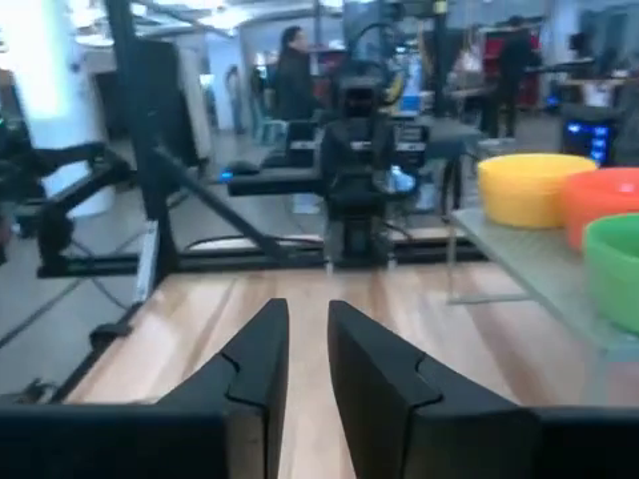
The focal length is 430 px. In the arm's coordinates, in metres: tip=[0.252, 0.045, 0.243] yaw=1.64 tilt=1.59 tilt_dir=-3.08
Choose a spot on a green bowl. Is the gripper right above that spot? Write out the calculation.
Green bowl: pixel (635, 244)
Where the gripper would land: below the picture
Error right in the picture ≈ 0.272 m
Error up in the picture ≈ 0.220 m
Picture right, in the arm's axes = (cos(yaw), sin(yaw)) = (cos(1.64), sin(1.64)) = (-0.069, 0.998)
Picture up, in the arm's axes = (-sin(yaw), cos(yaw)) = (-0.998, -0.069)
Move = error right × picture right + error up × picture up = 0.272 × (-0.069, 0.998) + 0.220 × (-0.998, -0.069) = (-0.238, 0.256) m
Goal = tip + move = (0.252, 0.045) + (-0.238, 0.256) = (0.014, 0.301) m
Distance to move = √((-0.238)² + 0.256²) = 0.350 m
Lined up (within 0.02 m)? 0.350 ≥ 0.02, so no
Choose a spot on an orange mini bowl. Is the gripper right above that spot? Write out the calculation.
Orange mini bowl: pixel (609, 192)
Where the gripper would land: below the picture
Error right in the picture ≈ 0.312 m
Error up in the picture ≈ 0.306 m
Picture right, in the arm's axes = (cos(yaw), sin(yaw)) = (cos(1.64), sin(1.64)) = (-0.069, 0.998)
Picture up, in the arm's axes = (-sin(yaw), cos(yaw)) = (-0.998, -0.069)
Move = error right × picture right + error up × picture up = 0.312 × (-0.069, 0.998) + 0.306 × (-0.998, -0.069) = (-0.327, 0.290) m
Goal = tip + move = (0.252, 0.045) + (-0.327, 0.290) = (-0.075, 0.335) m
Distance to move = √((-0.327)² + 0.290²) = 0.437 m
Lined up (within 0.02 m)? 0.437 ≥ 0.02, so no
